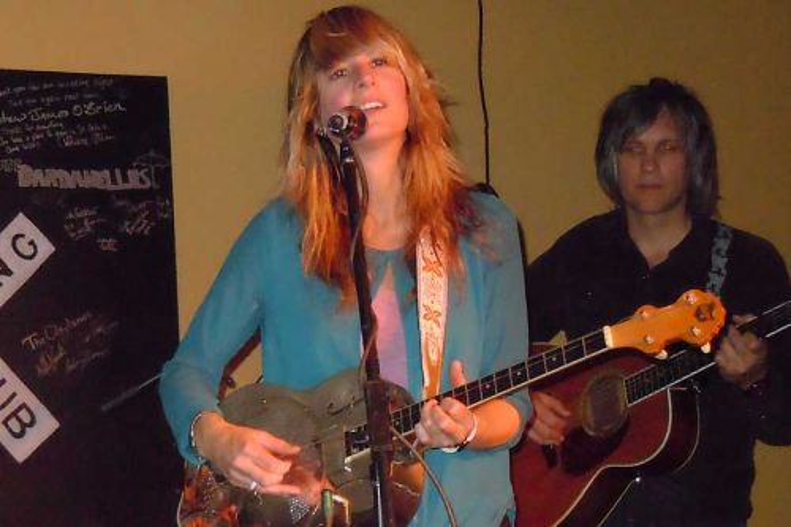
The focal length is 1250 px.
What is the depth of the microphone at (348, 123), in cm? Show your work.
Opposite edges: (327, 123), (366, 123)
Actual size parallel to the image plane ≈ 6.9 cm
Size in pixels = 366 - 327 = 39 px
Distance from the camera = focal length · actual size / size in pixels = 1250 · 6.9 / 39 = 221.2 cm
